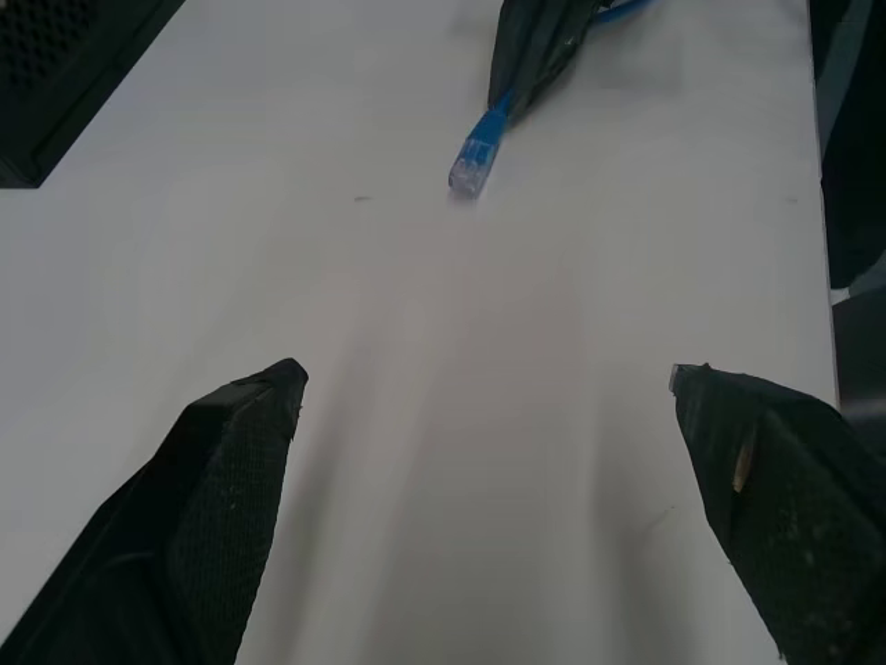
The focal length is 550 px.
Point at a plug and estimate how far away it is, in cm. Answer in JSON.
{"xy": [472, 160], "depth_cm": 20.2}
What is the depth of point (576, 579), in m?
0.128
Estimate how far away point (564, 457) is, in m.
0.144
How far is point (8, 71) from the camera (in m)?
0.221
